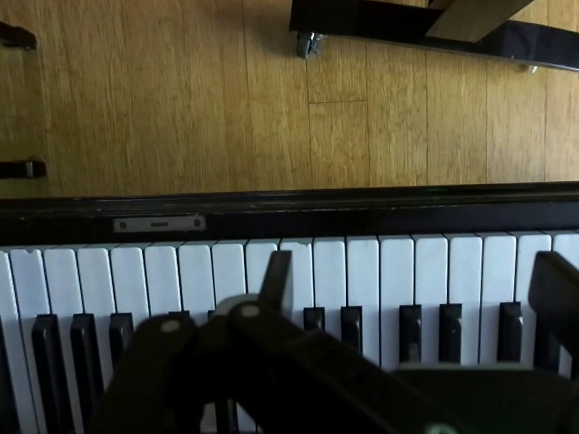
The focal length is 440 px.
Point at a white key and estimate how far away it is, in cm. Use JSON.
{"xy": [362, 245], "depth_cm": 30.6}
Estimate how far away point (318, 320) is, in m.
0.31
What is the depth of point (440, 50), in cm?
90.5
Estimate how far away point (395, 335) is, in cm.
31.8
